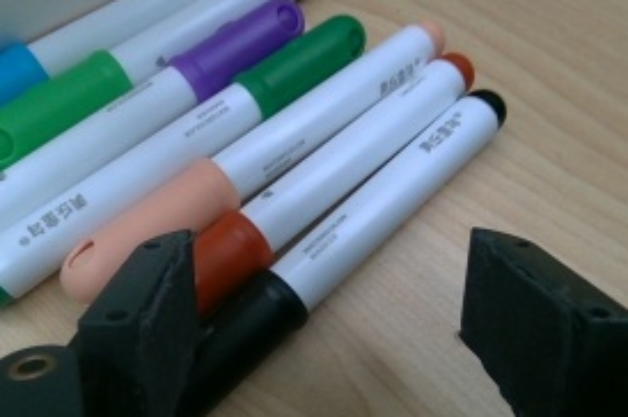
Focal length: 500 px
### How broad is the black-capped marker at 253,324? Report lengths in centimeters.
1.4 cm

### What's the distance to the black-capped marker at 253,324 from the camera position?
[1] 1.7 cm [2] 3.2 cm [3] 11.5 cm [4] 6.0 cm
3

